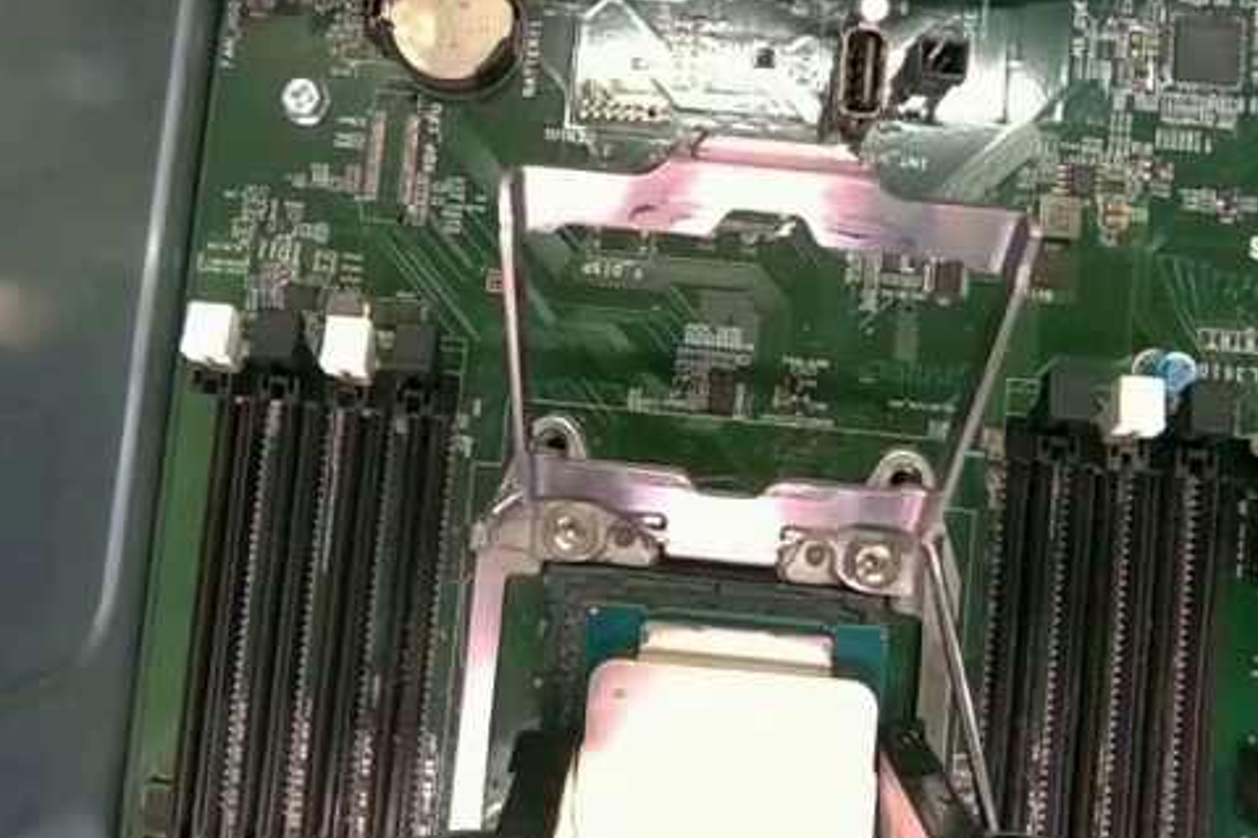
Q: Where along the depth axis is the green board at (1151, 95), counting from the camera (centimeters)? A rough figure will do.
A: 17 cm
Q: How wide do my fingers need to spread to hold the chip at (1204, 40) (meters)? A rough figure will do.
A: 0.01 m
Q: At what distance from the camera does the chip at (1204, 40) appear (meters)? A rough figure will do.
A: 0.17 m
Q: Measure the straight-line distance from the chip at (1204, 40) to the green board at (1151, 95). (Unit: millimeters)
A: 13 mm
